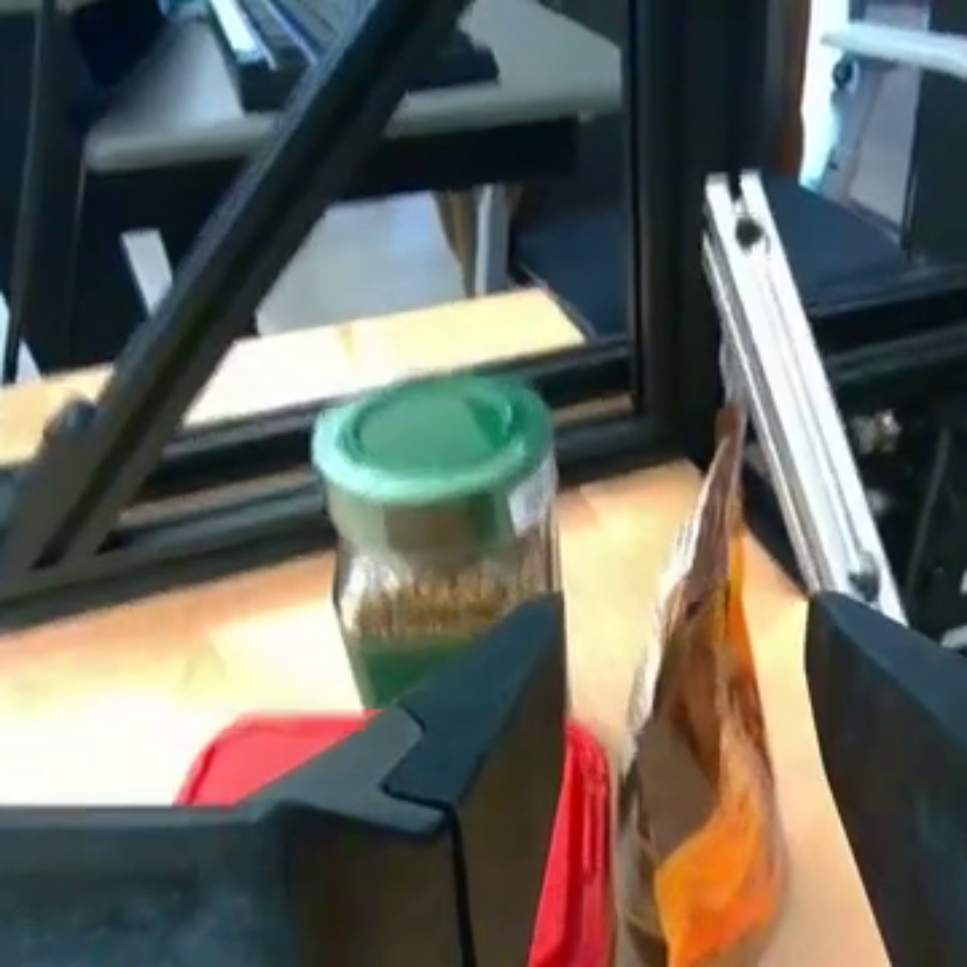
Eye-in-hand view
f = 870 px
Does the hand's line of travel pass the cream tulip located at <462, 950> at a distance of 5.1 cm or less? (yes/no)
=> Cream tulip not found
Point to a brown-orange sachet, then give the depth in cm.
=> <688, 705>, 13.2 cm
